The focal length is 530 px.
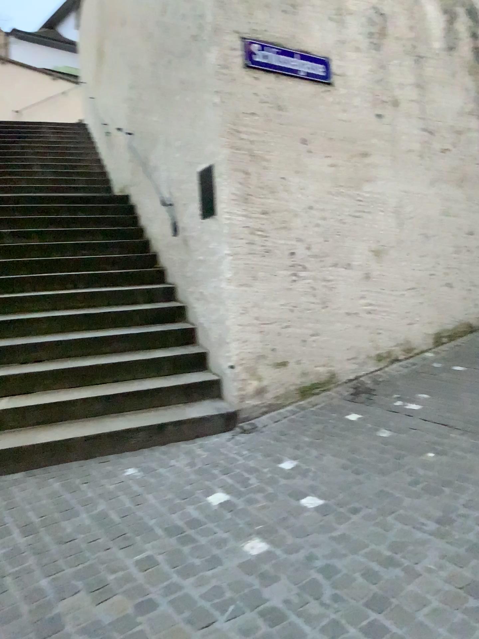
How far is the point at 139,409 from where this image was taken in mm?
3787

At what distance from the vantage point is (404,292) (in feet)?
16.1

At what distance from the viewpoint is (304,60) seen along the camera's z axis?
4160mm

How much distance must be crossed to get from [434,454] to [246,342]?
4.77ft

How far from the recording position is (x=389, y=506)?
260 cm

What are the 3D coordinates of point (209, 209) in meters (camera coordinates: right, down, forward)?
(-0.23, -0.82, 4.19)

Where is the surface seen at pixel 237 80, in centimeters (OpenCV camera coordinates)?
(-1, -170, 386)

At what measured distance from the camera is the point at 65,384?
390 centimetres

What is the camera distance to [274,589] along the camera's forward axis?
206 centimetres

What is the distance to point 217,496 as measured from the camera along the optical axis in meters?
2.81

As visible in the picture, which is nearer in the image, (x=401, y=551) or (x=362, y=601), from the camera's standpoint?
(x=362, y=601)

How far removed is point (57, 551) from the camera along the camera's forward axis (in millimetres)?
2369

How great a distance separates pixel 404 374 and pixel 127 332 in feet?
7.94

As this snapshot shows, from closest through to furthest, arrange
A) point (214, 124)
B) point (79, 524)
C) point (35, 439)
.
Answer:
point (79, 524) < point (35, 439) < point (214, 124)

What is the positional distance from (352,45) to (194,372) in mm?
3087

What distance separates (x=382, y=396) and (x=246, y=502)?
5.80 feet

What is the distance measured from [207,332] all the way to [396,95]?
2772mm

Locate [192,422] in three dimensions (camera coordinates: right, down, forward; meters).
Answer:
(-0.33, 0.77, 3.74)

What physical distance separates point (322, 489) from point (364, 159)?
2953 millimetres

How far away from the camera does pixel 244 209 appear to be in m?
3.84

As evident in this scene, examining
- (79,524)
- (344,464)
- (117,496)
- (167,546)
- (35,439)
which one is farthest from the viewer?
(35,439)

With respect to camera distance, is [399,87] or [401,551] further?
[399,87]

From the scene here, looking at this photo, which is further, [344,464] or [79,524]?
[344,464]
